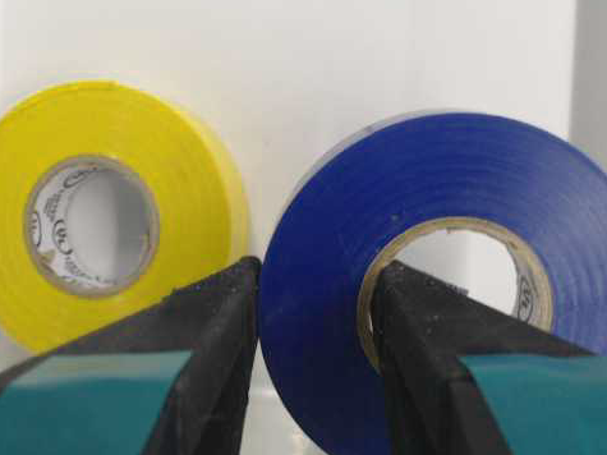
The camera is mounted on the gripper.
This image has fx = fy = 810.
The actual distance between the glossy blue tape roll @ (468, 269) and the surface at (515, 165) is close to 75 mm.
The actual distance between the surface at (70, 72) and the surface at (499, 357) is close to 167 mm.
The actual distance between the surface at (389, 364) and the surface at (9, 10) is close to 159 mm.
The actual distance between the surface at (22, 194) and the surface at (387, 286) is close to 119 mm.
